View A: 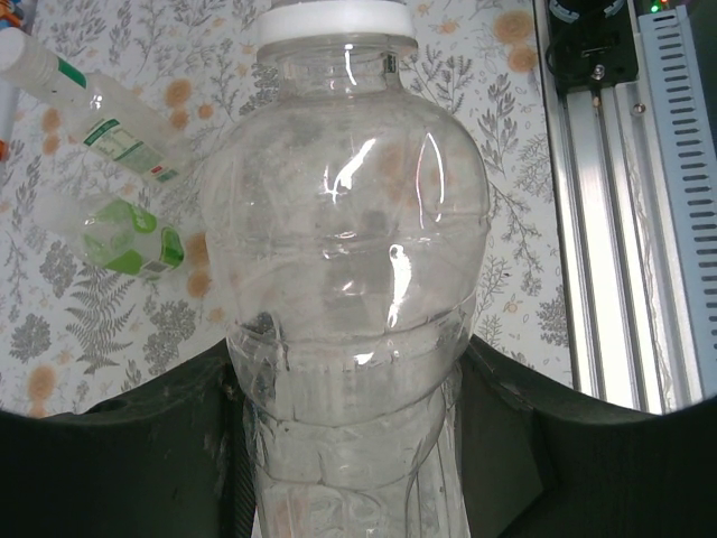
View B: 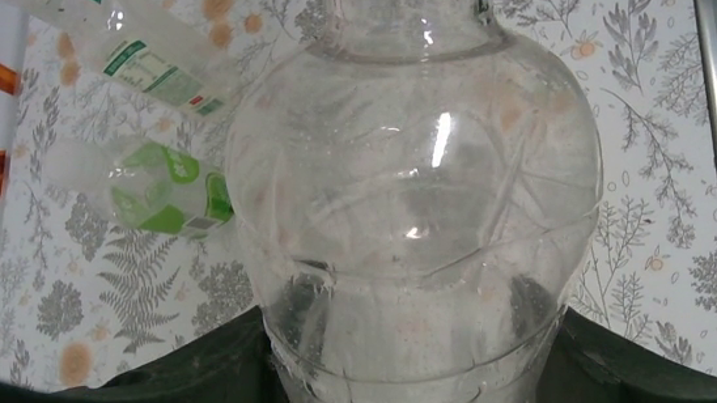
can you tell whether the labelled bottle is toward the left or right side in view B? left
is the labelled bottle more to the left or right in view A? left
